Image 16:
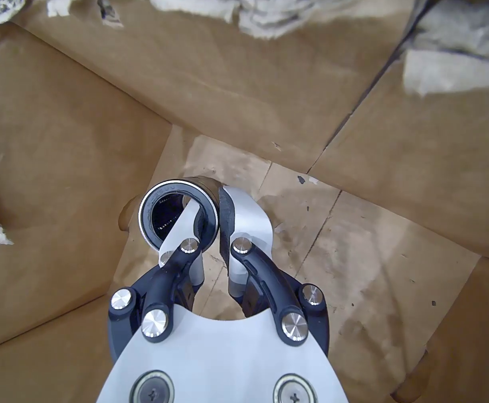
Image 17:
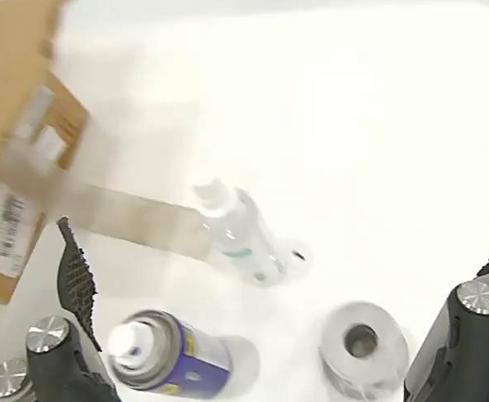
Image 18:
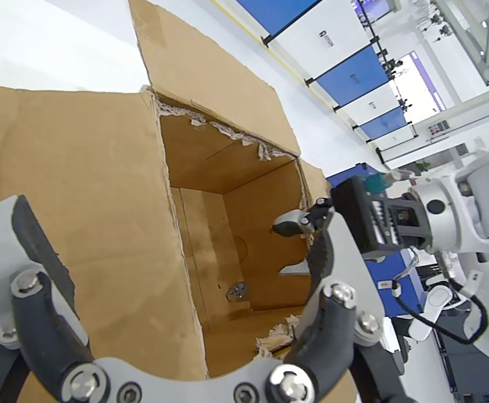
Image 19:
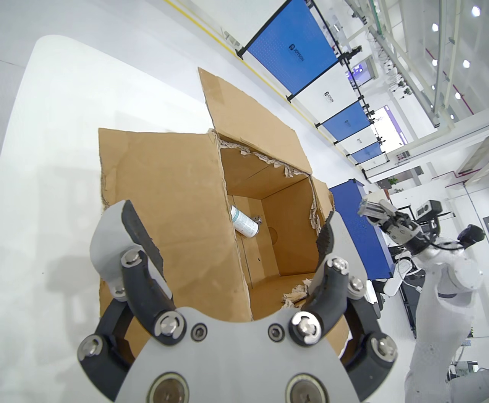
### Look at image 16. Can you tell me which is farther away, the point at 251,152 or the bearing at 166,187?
The point at 251,152, it's more distant.

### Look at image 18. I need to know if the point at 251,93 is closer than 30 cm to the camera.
no

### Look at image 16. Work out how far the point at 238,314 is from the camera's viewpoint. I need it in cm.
18.3 cm from the camera.

